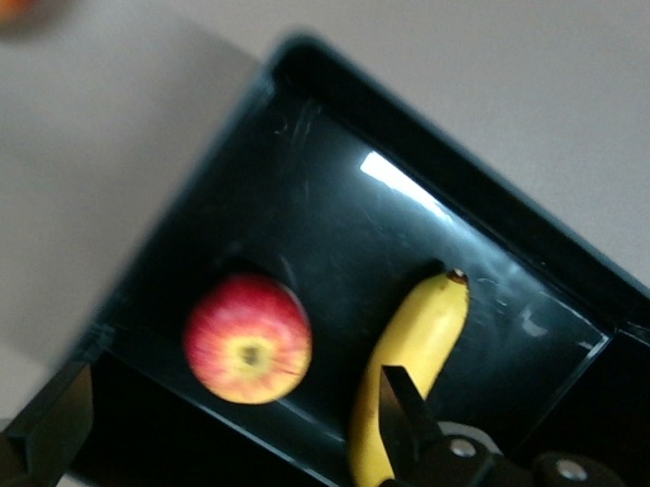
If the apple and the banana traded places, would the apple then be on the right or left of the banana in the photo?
Right.
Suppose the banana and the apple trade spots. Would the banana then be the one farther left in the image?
Yes.
